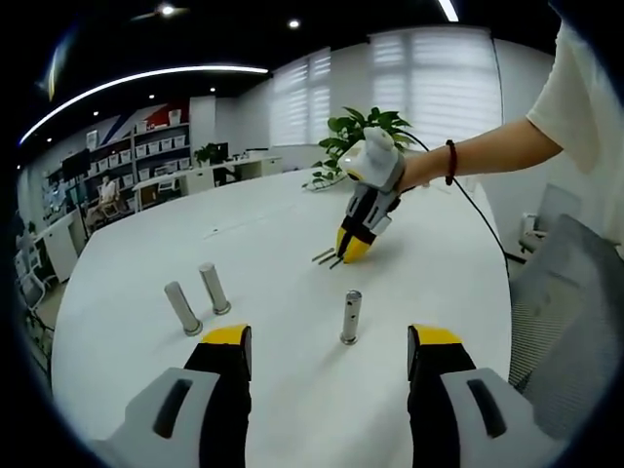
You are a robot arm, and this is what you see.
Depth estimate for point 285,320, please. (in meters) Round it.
Approximately 0.22 m.
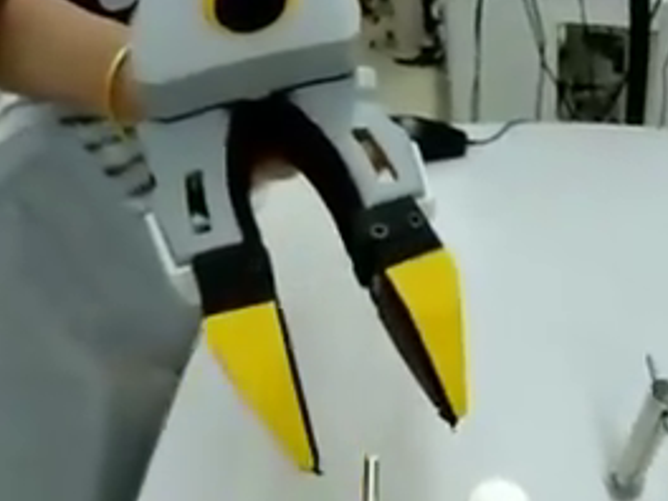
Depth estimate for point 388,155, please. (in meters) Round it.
Approximately 0.17 m.
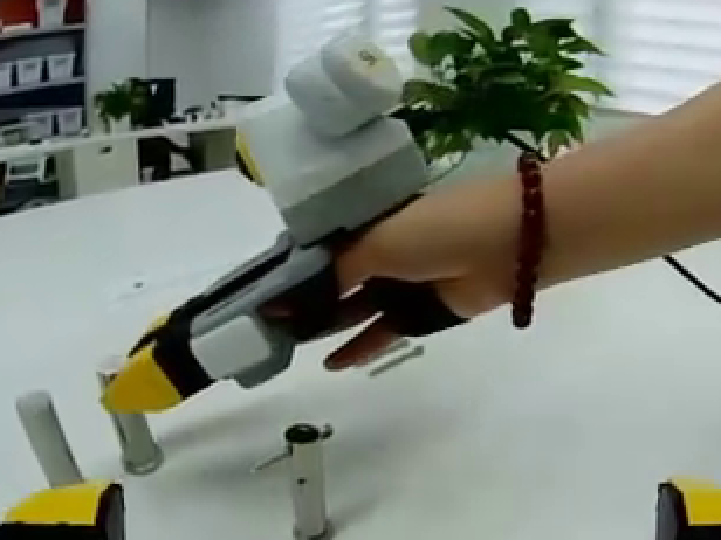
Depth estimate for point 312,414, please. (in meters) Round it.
Approximately 0.29 m.
